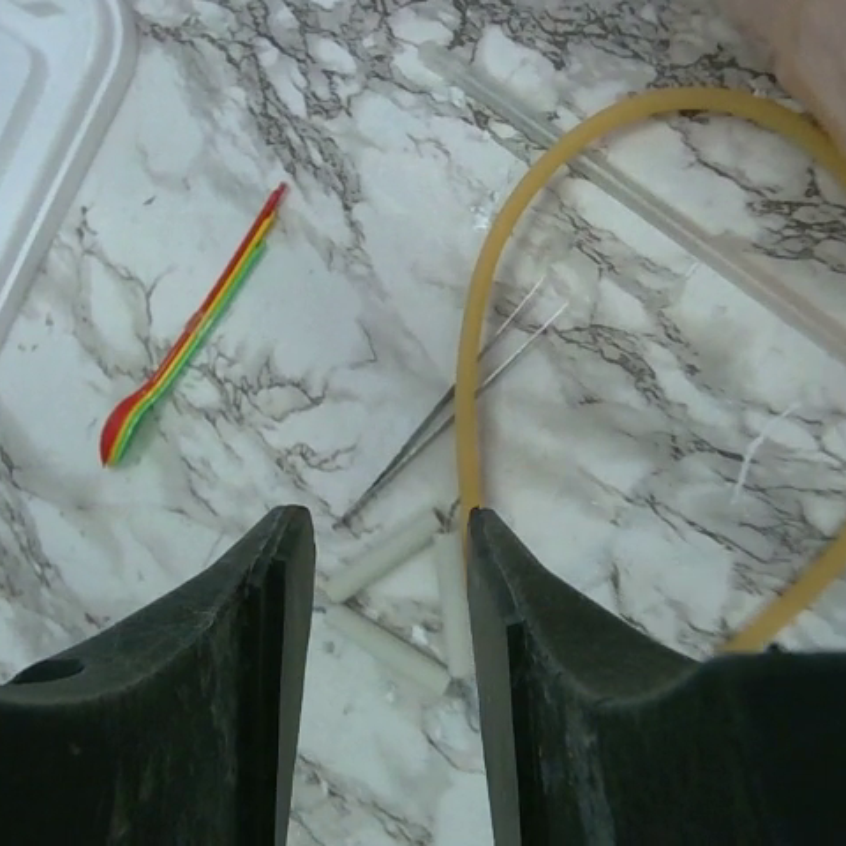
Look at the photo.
<question>What direction should the gripper shift laterally to get farther from the curved tan rubber tube near 667,101?</question>
<answer>left</answer>
<question>Would a 9 cm advance of the gripper leave its fingertips short of the spot where they're even with the curved tan rubber tube near 667,101? Return a boolean.</question>
<answer>true</answer>
